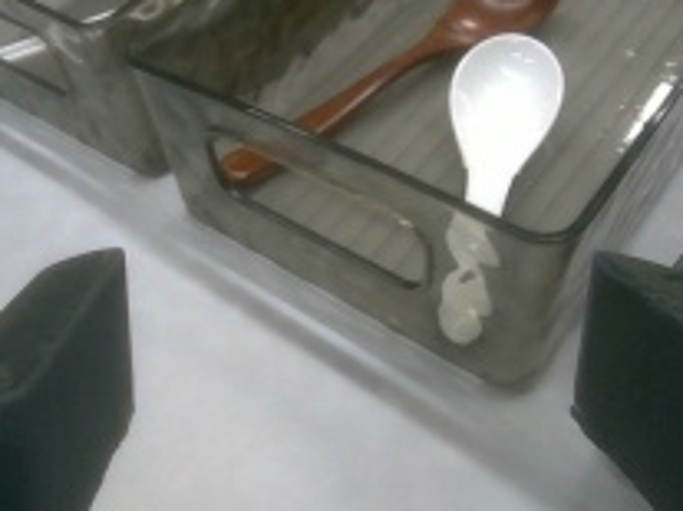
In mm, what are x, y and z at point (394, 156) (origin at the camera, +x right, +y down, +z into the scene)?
(21, -40, 294)

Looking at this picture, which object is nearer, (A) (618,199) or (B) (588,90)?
(A) (618,199)

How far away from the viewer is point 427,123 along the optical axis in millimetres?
304

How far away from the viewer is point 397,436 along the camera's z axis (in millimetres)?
220

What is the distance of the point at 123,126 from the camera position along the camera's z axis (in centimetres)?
27.8

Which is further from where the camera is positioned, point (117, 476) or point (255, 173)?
point (255, 173)

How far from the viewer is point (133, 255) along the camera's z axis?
0.900 feet

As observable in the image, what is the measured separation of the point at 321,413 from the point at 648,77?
0.666 feet

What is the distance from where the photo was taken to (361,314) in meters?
0.25

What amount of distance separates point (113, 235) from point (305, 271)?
84mm

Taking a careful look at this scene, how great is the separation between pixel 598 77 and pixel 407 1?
0.10 metres

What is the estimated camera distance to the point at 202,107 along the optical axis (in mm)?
217

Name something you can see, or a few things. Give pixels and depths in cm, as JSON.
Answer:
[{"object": "brown spoon", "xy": [499, 4], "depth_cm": 31.6}, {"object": "white spoon", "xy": [496, 100], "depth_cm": 28.4}]

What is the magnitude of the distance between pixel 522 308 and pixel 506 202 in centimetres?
9.1

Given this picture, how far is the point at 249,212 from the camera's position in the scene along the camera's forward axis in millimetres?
250

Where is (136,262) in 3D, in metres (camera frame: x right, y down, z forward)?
(-0.079, 0.003, 0.273)

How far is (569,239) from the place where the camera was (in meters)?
0.17

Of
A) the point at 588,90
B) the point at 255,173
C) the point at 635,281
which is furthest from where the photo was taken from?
the point at 588,90
